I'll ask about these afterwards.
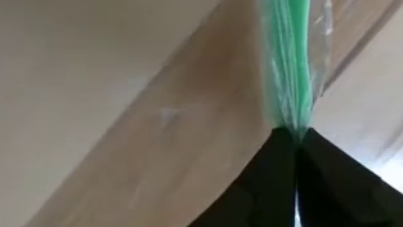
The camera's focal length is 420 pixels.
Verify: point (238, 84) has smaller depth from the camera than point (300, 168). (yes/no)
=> no
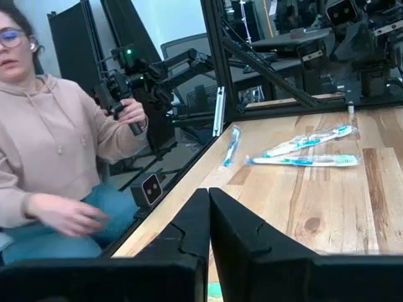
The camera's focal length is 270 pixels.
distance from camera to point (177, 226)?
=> Point (177, 226) sits 71 mm from the camera.
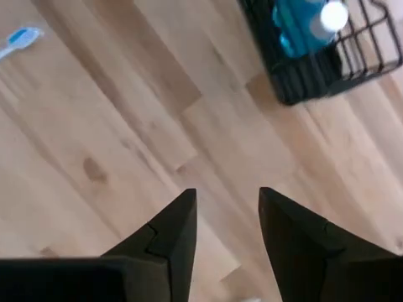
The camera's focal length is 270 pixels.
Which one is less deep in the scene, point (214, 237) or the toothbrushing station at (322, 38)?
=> Comparing point (214, 237) with the toothbrushing station at (322, 38), the nearer to the camera is the toothbrushing station at (322, 38).
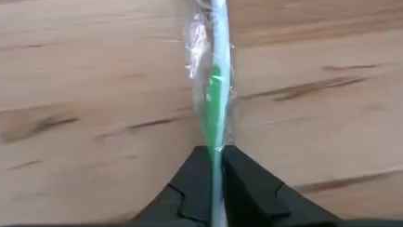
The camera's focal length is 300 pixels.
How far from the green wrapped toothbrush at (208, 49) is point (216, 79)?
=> The distance separating point (216, 79) and the green wrapped toothbrush at (208, 49) is roughly 12 mm.
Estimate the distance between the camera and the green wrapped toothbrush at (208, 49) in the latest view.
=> The distance from the camera to the green wrapped toothbrush at (208, 49) in the latest view is 107 mm.
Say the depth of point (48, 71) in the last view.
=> The depth at point (48, 71) in the last view is 115 mm.
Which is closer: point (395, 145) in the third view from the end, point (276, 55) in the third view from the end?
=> Of point (395, 145) in the third view from the end and point (276, 55) in the third view from the end, the shallower in depth is point (395, 145) in the third view from the end.
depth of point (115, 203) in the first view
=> The distance between the camera and point (115, 203) in the first view comes out to 118 mm.
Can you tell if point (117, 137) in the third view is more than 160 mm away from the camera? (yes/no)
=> yes
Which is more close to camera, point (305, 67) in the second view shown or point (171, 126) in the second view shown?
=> Between point (305, 67) in the second view shown and point (171, 126) in the second view shown, the one closer to the camera is point (305, 67) in the second view shown.
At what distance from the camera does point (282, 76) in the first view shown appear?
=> The range from the camera to point (282, 76) in the first view shown is 105 mm.
